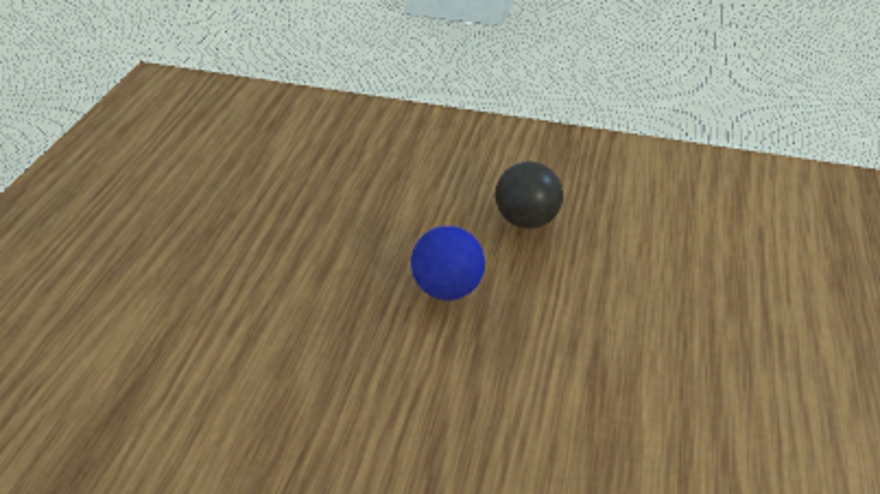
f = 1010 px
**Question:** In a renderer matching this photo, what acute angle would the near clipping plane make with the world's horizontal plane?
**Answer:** 53°

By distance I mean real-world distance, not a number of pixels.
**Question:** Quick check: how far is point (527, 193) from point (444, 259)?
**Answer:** 8.1 centimeters

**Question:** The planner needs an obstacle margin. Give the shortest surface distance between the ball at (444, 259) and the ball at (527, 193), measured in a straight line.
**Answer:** 4.3 centimeters

